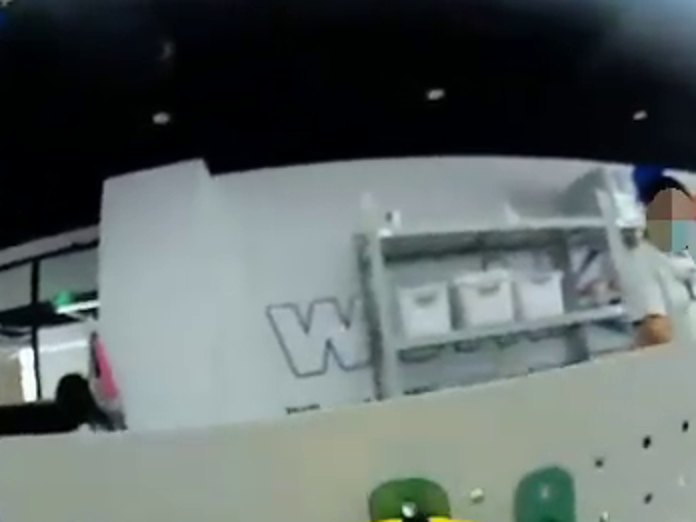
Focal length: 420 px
From the viewpoint of this photo, pixel (359, 237) is 9.1 ft away.
The green hook at (409, 501) is at a depth of 0.4 ft.
From where the picture was taken, pixel (339, 399) is about 8.2 ft away.
The camera sees pixel (645, 133) at a depth of 8.7 ft.
Looking at pixel (263, 329) and pixel (547, 23), what sits nearer the lens is pixel (547, 23).
The z-distance from the camera to pixel (479, 155) is 9.6 ft.
The vector from the green hook at (409, 501) to pixel (339, 399) has a length of 8.2 ft.
Pixel (301, 471) is at a depth of 0.4 ft.
